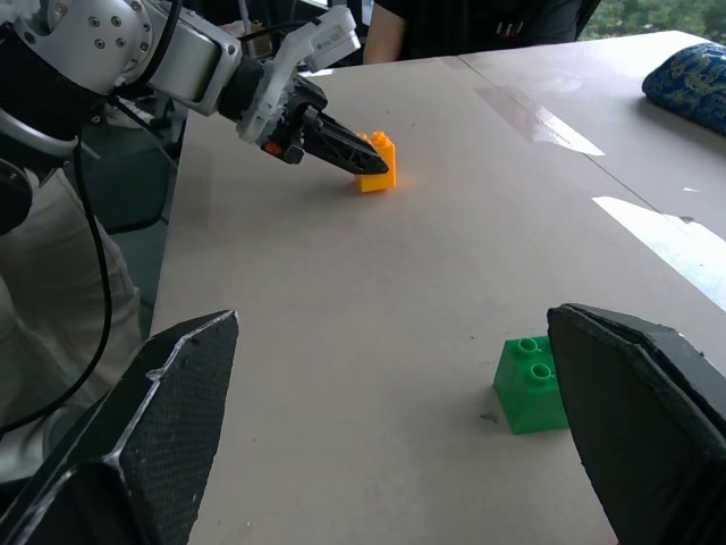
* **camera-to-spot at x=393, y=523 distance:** 19 centimeters
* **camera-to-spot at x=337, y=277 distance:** 30 centimeters
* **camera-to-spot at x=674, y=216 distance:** 33 centimeters
